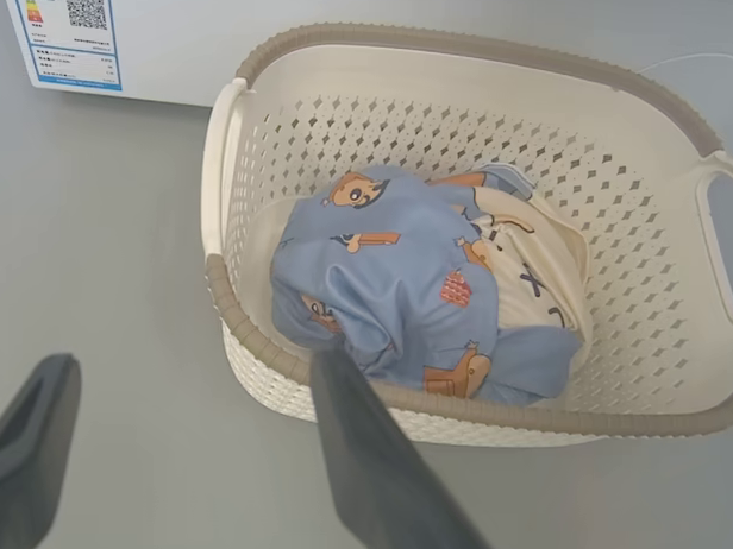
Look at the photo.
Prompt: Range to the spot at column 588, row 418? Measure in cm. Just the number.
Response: 28

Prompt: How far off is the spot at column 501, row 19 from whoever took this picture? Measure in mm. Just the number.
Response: 389

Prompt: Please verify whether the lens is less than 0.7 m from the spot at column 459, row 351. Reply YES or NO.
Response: YES

